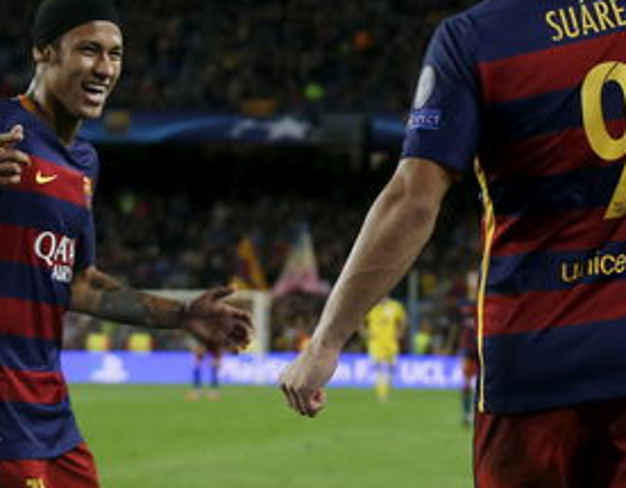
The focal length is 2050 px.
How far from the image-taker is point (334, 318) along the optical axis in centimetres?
419

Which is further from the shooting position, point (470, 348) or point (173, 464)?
point (470, 348)

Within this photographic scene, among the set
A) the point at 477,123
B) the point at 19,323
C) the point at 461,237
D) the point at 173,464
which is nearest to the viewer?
the point at 477,123

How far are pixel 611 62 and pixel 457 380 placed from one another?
34631 millimetres

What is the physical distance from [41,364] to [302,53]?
137 ft

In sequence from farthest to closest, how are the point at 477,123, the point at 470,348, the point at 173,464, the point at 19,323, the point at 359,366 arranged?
1. the point at 359,366
2. the point at 470,348
3. the point at 173,464
4. the point at 19,323
5. the point at 477,123

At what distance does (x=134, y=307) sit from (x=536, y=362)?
1.87 metres

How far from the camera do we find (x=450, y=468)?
1844 centimetres

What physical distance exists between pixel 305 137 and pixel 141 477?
27577 millimetres

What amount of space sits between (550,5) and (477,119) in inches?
11.4

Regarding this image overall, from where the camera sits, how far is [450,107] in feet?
13.8

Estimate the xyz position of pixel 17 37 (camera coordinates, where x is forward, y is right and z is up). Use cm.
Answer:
(4830, -693, 483)

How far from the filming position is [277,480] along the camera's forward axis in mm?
17085

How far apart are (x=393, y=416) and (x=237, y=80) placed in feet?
67.6

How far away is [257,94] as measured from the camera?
46485 millimetres

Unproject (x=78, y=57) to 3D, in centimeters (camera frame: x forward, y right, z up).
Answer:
(563, -64, 51)

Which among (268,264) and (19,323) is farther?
(268,264)

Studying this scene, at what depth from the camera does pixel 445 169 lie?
4.21 meters

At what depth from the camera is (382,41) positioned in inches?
1841

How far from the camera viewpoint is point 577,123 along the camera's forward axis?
13.9ft

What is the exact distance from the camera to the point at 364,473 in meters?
17.8

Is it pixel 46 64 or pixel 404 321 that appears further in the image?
pixel 404 321

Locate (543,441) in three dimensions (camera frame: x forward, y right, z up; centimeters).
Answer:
(431, 48, -41)
